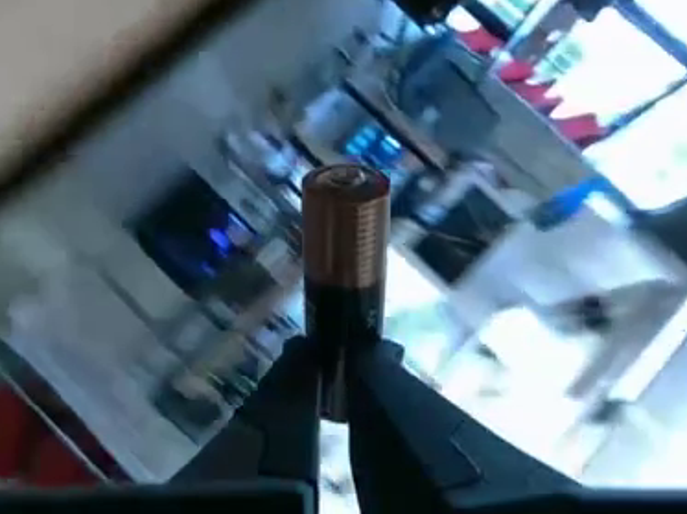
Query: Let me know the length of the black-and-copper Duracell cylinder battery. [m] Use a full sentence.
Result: The longest visible dimension of the black-and-copper Duracell cylinder battery is 0.041 m.
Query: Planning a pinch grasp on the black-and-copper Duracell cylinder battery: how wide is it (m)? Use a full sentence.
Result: The width of the black-and-copper Duracell cylinder battery is 0.013 m.
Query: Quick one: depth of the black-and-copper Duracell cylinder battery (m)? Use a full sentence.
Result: The black-and-copper Duracell cylinder battery has a depth from the camera of 0.097 m.
